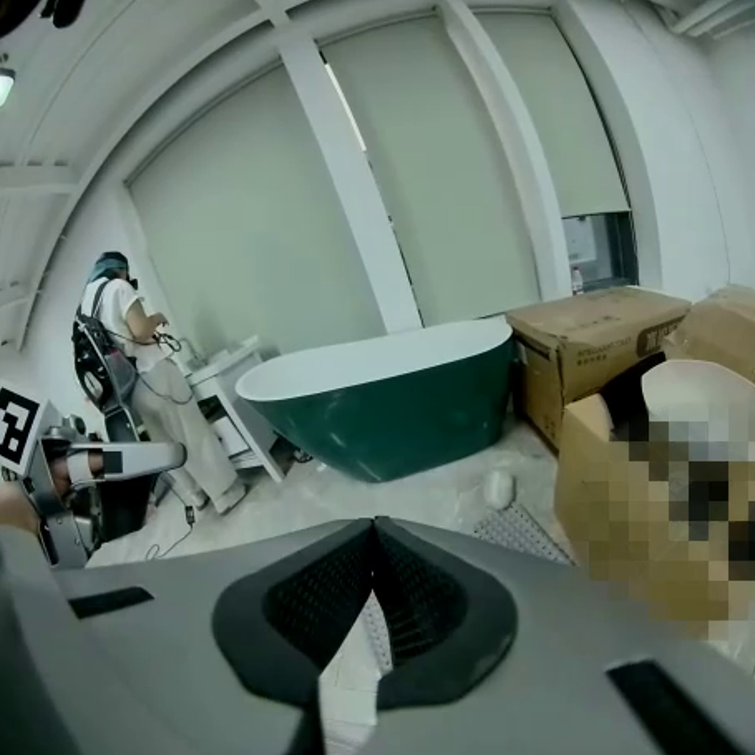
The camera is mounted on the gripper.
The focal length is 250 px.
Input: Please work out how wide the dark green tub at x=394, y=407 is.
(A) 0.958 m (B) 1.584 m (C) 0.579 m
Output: (A)
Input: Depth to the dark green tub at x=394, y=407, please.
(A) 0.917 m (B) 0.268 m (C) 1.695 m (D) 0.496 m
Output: (A)
